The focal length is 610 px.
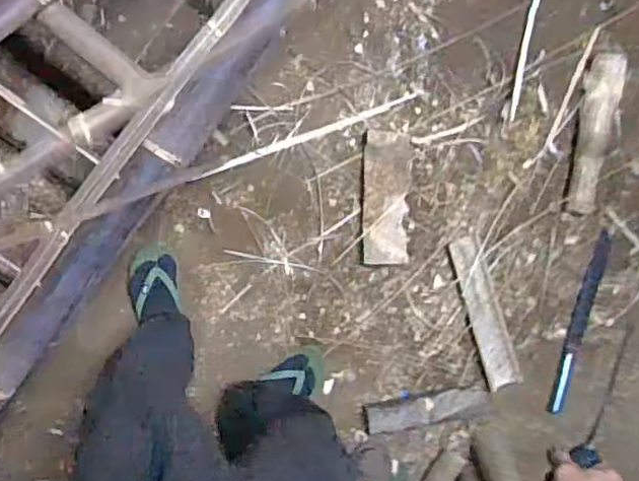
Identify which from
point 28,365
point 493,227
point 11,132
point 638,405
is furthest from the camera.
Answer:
point 638,405

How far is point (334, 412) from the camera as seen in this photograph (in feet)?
4.533

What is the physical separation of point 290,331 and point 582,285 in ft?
2.281

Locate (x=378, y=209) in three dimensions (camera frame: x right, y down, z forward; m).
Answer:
(0.128, -0.067, 1.351)

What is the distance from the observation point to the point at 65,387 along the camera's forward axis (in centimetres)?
132.0

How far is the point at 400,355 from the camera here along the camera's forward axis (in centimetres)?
140.9

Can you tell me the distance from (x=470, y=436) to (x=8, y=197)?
1.147m

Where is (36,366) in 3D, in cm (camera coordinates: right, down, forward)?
(-47.6, 21.2, 99.9)

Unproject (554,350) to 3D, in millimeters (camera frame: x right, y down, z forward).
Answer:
(550, 259, 1474)

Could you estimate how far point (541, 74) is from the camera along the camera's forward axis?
1.417 metres

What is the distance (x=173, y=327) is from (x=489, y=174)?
30.87 inches

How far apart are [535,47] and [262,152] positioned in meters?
0.654

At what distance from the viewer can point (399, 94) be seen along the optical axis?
1.383 metres

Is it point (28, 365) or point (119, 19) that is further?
point (119, 19)

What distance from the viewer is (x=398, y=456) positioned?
1.400 meters

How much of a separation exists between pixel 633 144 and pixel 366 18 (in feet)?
2.267

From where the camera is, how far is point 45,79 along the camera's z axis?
4.113ft

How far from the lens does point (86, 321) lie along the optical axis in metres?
1.310

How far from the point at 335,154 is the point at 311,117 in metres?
0.097

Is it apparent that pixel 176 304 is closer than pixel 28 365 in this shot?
No

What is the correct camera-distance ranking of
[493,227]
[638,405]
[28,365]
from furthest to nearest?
1. [638,405]
2. [493,227]
3. [28,365]

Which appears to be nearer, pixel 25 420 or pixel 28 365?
pixel 28 365

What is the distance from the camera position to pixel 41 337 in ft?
3.225
